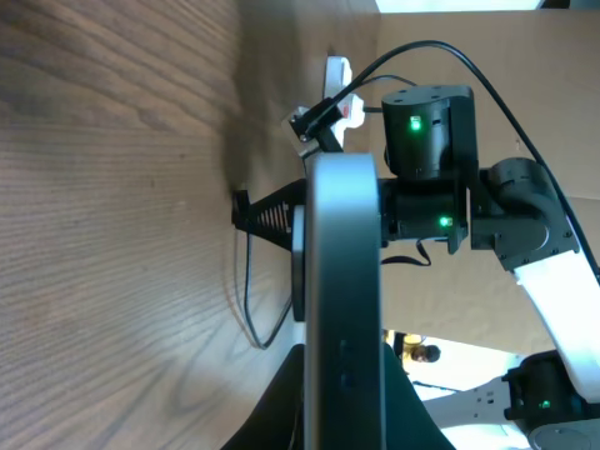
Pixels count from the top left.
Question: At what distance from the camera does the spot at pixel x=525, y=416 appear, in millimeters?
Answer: 402mm

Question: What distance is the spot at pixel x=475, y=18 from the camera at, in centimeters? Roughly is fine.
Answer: 92cm

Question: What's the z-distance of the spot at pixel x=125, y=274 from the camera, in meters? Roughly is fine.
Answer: 0.28m

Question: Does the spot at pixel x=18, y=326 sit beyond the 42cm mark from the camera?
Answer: no

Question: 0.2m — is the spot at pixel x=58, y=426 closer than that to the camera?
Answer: no

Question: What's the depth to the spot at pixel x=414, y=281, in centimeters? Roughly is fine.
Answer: 105cm

